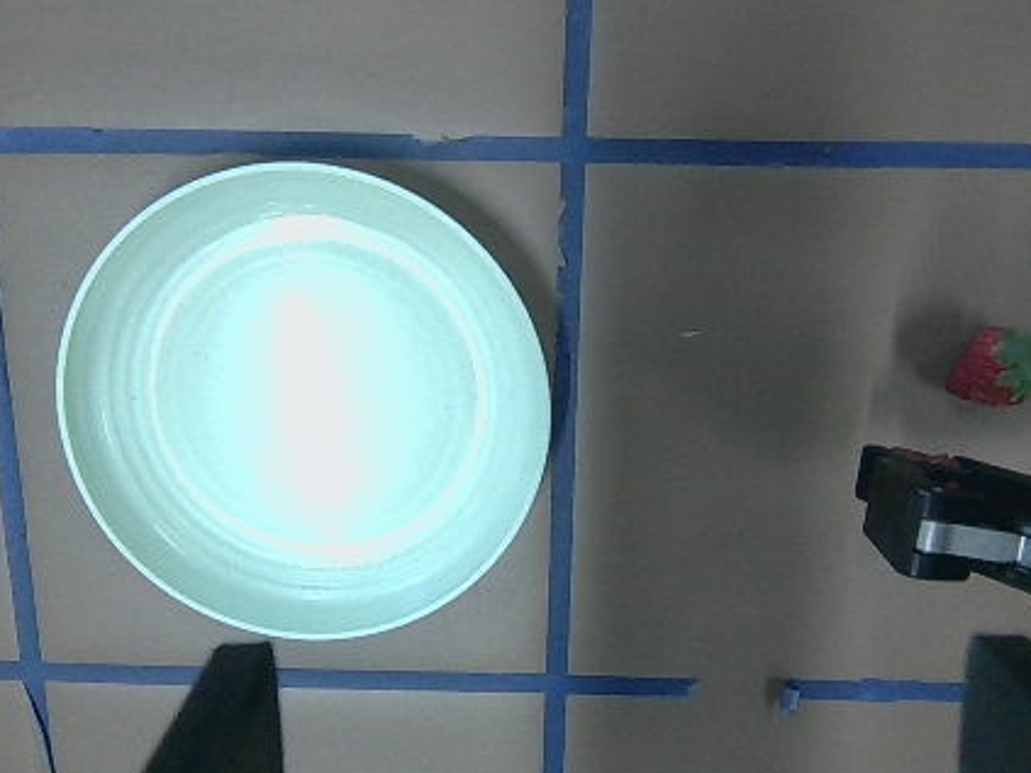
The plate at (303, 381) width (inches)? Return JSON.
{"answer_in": 7.7}
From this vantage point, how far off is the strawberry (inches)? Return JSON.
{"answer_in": 17.3}
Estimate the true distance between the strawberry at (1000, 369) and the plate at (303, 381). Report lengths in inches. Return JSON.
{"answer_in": 10.9}
